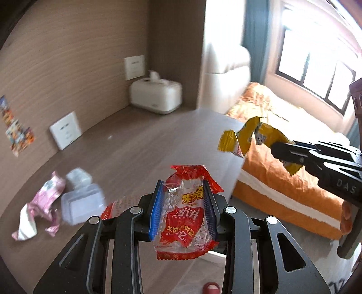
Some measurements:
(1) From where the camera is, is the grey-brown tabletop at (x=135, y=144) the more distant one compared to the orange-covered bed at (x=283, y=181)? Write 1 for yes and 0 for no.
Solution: 0
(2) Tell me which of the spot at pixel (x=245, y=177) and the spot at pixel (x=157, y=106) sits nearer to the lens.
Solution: The spot at pixel (x=157, y=106).
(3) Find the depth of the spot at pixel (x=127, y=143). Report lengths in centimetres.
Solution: 33.1 cm.
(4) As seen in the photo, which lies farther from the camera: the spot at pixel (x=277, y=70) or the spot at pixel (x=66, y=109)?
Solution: The spot at pixel (x=277, y=70).
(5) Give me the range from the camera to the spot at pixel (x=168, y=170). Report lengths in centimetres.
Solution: 28.1 cm.
